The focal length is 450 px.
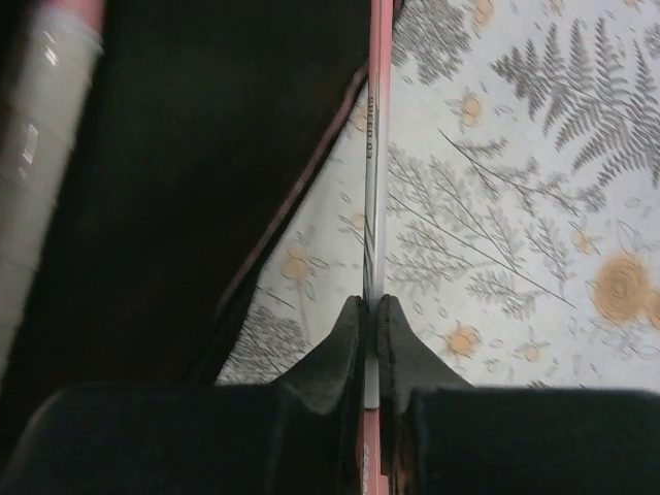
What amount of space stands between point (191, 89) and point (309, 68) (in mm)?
58

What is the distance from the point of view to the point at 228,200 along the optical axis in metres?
0.221

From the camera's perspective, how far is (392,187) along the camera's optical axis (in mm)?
239

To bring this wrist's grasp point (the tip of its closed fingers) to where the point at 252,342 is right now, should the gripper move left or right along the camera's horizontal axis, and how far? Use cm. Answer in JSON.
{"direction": "left", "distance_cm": 5.3}

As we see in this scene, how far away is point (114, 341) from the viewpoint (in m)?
0.212

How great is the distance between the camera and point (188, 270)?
21.8cm

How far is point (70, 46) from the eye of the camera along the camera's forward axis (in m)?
0.204

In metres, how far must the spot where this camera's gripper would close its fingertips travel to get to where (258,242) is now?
0.093

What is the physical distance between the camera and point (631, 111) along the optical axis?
10.66 inches

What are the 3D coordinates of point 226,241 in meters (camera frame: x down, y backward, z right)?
(-0.003, -0.221, -0.049)

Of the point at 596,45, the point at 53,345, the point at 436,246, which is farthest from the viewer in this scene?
the point at 596,45

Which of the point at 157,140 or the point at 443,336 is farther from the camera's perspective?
the point at 443,336

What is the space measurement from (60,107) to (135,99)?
3.0 centimetres

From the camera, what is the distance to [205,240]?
0.219m

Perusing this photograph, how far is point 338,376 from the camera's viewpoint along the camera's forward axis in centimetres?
8.2

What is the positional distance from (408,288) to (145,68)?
0.547ft

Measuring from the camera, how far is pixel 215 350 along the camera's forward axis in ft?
0.725

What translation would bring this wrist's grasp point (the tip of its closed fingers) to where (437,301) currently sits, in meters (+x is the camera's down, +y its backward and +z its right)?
(0.010, -0.096, 0.046)

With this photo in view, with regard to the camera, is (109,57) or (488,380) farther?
(488,380)

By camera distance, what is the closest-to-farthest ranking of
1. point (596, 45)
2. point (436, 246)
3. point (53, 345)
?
1. point (53, 345)
2. point (436, 246)
3. point (596, 45)

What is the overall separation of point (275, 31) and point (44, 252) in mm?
147

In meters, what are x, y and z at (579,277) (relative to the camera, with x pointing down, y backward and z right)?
(0.019, -0.263, 0.155)

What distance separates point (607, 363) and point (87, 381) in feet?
0.962

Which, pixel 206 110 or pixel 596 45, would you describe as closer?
pixel 206 110

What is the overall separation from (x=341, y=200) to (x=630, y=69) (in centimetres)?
21.3

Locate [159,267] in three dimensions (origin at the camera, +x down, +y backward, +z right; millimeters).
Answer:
(9, -215, -78)

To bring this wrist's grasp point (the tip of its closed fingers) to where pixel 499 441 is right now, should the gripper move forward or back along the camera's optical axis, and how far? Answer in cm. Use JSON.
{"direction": "back", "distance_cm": 11.8}
